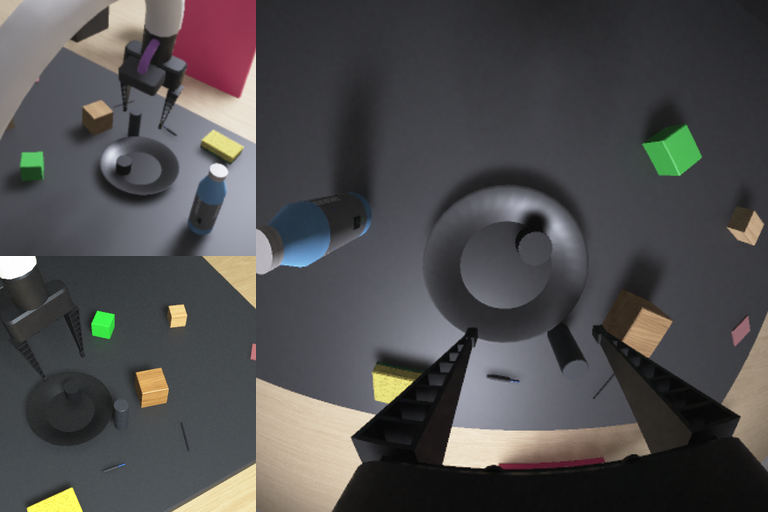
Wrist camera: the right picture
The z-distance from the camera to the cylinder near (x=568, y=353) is 27 cm.
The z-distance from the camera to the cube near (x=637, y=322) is 28 cm.
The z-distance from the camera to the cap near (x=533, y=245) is 27 cm.
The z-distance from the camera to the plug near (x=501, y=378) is 34 cm.
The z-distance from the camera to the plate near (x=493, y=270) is 30 cm.
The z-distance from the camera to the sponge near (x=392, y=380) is 31 cm.
